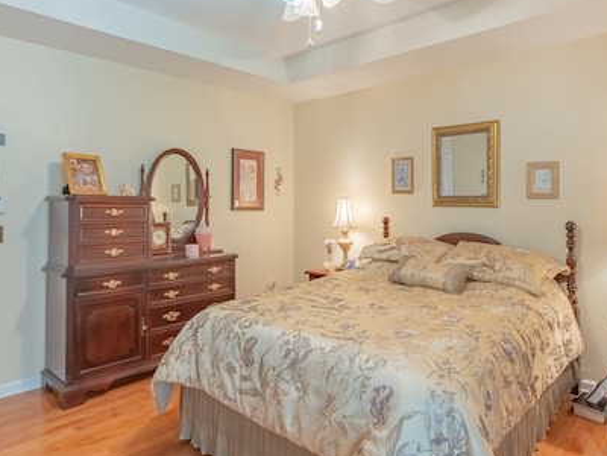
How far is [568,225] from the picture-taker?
296 cm

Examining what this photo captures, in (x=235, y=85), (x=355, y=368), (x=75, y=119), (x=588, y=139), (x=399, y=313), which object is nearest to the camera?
(x=355, y=368)

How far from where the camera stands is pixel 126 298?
3302 mm

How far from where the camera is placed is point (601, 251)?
2.89 meters

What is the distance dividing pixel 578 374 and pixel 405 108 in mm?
2491

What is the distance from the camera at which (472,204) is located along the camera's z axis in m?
3.52

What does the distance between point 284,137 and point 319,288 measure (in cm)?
243

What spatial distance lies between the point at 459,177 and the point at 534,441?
1998mm

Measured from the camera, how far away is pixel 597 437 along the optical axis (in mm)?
2456

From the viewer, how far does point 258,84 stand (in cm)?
415

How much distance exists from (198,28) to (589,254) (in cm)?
332

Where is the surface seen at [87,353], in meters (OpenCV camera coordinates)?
(-1.43, 0.83, 3.14)

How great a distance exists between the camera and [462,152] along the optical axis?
11.7 feet

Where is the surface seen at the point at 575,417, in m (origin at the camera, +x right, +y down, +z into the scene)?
(1.69, 1.16, 2.69)

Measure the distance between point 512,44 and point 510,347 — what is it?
2197 mm

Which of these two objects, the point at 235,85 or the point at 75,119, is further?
the point at 235,85

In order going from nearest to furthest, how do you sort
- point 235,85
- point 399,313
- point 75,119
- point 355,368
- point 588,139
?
point 355,368
point 399,313
point 588,139
point 75,119
point 235,85

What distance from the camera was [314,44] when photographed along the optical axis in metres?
3.70

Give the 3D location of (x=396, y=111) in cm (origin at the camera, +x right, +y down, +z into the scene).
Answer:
(87, -108, 401)

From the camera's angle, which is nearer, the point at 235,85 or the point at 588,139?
the point at 588,139

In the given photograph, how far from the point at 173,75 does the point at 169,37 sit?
660 mm

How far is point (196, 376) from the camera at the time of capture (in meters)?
2.33

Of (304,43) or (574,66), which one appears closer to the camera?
(574,66)
